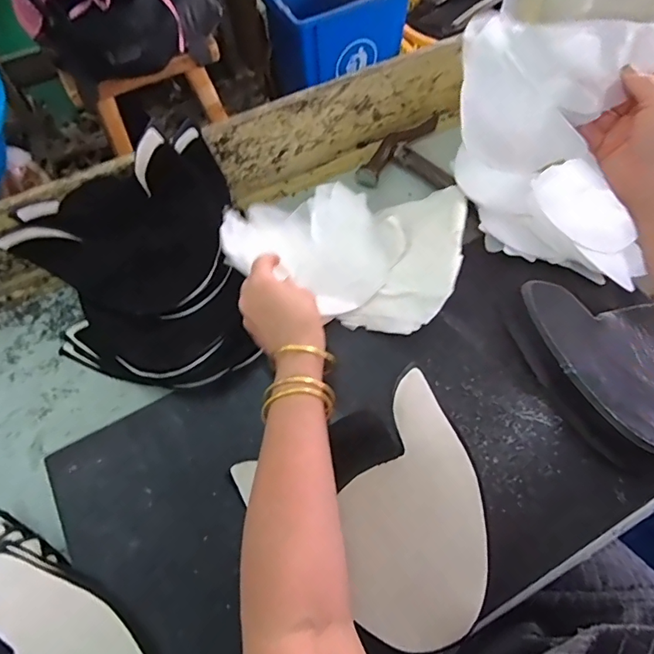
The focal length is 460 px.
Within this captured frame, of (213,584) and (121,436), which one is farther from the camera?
(121,436)

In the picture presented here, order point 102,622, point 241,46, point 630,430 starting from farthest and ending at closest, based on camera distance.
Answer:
point 241,46, point 630,430, point 102,622

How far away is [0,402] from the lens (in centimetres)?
49.6

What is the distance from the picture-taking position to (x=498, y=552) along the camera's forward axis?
374 millimetres

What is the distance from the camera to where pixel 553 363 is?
0.439m

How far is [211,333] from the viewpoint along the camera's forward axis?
17.83 inches

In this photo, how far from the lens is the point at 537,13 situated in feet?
1.447

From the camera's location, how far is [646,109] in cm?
34.7

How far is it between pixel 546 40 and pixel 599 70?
0.170 feet

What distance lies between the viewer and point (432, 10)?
1.606 m

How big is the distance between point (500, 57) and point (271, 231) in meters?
0.270

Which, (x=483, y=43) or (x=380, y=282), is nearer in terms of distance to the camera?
(x=483, y=43)

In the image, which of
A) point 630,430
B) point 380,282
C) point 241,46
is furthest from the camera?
point 241,46

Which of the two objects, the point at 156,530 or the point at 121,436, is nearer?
the point at 156,530

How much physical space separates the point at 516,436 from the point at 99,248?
1.567 ft

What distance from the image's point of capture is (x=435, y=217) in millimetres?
519

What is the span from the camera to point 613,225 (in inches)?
18.01

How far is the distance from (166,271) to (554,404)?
42.8 centimetres

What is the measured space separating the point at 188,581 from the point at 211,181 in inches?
15.70

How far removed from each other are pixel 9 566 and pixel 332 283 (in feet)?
1.220

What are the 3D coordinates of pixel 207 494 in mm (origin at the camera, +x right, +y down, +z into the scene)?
(-105, 147, 408)

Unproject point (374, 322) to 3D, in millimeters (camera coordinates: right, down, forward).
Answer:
(49, -4, 469)

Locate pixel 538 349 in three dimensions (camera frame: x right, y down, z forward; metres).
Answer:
(0.210, 0.022, 0.447)
